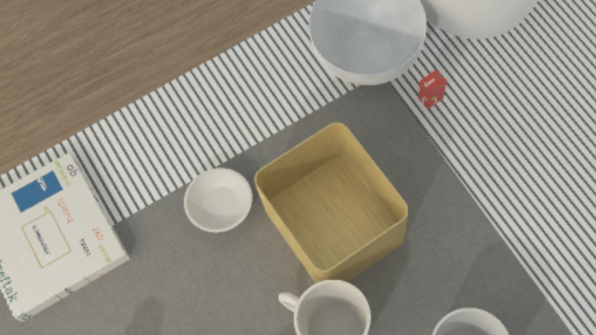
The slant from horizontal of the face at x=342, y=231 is 0°.
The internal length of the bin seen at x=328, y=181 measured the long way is 0.138 m.
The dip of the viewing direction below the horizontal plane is 67°.
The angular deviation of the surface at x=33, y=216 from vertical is 90°.
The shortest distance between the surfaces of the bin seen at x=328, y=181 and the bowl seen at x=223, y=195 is 0.013 m.
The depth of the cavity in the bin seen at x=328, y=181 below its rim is 0.094 m.
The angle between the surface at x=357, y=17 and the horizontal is 41°.
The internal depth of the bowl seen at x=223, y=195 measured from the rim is 0.017 m.
